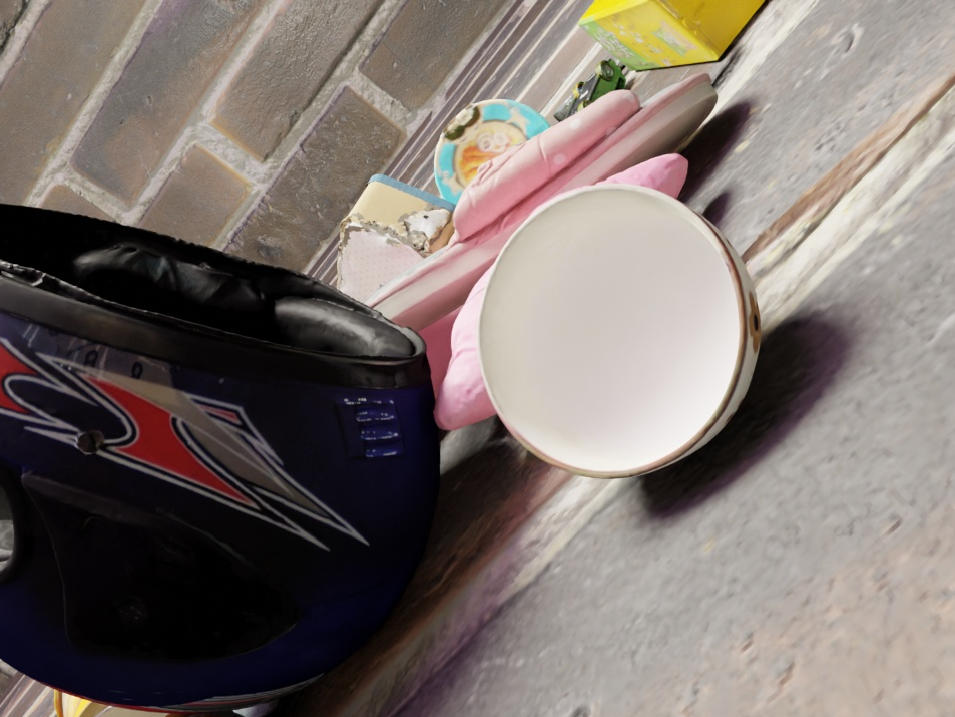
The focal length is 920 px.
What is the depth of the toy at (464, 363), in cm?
51.1
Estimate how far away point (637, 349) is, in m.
0.343
